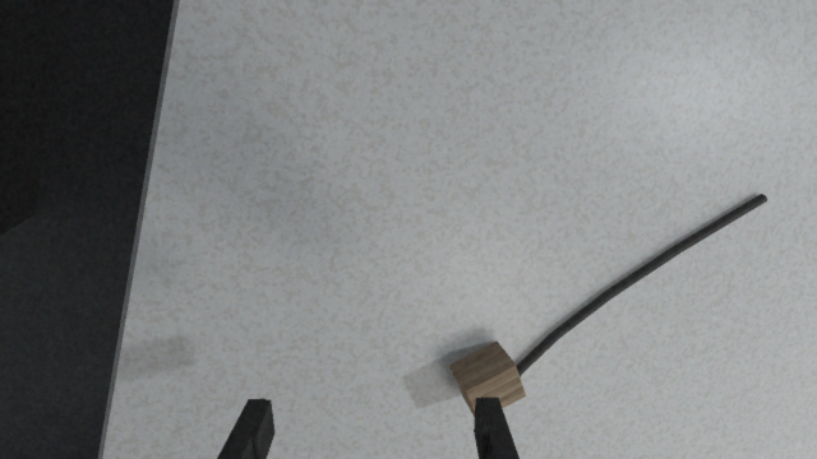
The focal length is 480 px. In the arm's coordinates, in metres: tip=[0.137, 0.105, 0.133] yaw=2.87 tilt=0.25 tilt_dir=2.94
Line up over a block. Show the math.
Block: pixel (488, 376)
Spot straight below the gripper: (345, 314)
Gap right in the picture ≈ 0.058 m
Gap up in the picture ≈ -0.029 m
Picture right, in the arm's axes = (cos(yaw), sin(yaw)) = (cos(2.87), sin(2.87)) = (-0.963, 0.268)
Picture up, in the arm's axes = (-sin(yaw), cos(yaw)) = (-0.268, -0.963)
Move = gap right · picture right + gap up · picture up = 0.058 · (-0.963, 0.268) + (-0.029) · (-0.268, -0.963) = (-0.048, 0.043) m
Goal = tip + move = (0.137, 0.105) + (-0.048, 0.043) = (0.089, 0.148) m
Length of the move = √((-0.048)² + 0.043²) = 0.064 m
Lined up before the move (within 0.02 m)? 0.064 ≥ 0.02, so no
